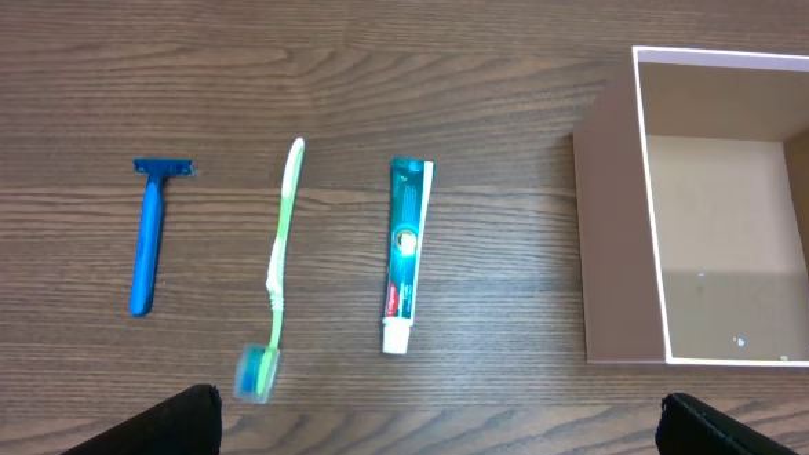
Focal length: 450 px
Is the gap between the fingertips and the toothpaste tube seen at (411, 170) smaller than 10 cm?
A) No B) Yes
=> A)
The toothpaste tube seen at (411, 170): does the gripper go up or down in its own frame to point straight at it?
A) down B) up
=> A)
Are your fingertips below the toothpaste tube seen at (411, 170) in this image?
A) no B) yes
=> B)
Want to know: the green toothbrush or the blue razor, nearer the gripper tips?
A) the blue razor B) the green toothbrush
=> B)
